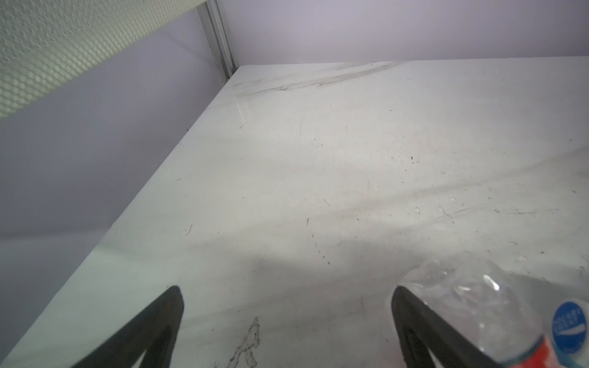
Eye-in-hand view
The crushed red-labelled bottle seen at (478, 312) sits 13.2 centimeters from the camera.
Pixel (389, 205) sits 18.9 centimeters from the camera.
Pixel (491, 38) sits 31.7 centimeters from the camera.
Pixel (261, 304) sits 15.3 centimeters from the camera.
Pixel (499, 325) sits 12.7 centimeters from the camera.
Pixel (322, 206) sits 19.8 centimeters from the camera.
